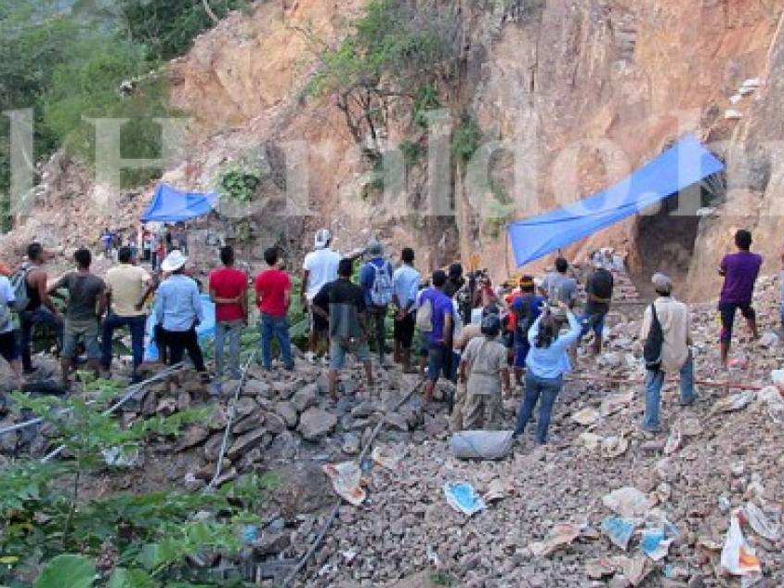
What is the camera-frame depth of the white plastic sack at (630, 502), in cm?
619.5
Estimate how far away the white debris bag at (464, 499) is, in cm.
655.1
